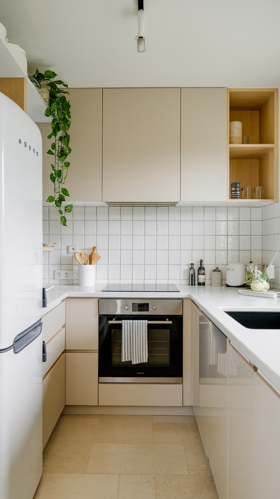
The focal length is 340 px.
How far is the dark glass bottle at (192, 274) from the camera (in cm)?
277.0
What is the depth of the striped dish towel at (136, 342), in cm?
229.1
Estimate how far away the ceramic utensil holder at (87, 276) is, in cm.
250.2
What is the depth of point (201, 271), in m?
2.75
